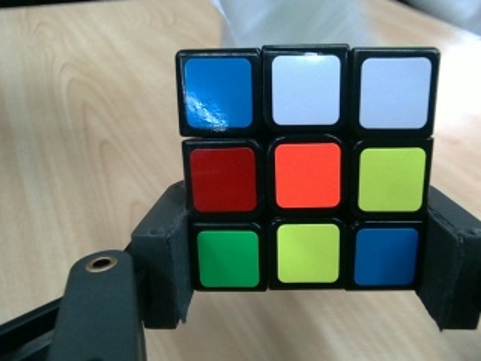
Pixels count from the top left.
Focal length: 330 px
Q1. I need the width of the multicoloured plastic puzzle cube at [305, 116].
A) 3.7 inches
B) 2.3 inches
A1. B) 2.3 inches

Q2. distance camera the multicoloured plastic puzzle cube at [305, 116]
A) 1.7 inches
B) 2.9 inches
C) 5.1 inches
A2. B) 2.9 inches

